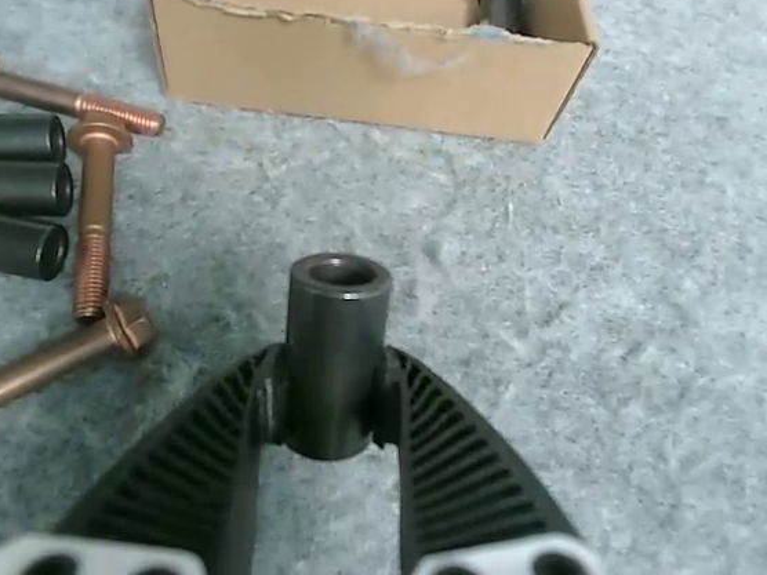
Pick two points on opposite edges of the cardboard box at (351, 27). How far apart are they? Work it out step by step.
Actual size: about 15.5 cm
Endpoints: (155, 27), (595, 27)
Size in pixels = 595 - 155 = 440 px
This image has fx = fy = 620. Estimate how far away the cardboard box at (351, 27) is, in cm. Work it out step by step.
Depth = focal length * actual size / size in pixels = 620 * 15.5 / 440 = 21.8 cm
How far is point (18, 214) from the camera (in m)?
0.201
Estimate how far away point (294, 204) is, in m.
0.224
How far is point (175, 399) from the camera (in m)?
0.181
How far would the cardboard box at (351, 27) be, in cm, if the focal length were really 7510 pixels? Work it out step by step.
Depth = focal length * actual size / size in pixels = 7510 * 15.5 / 440 = 264.6 cm
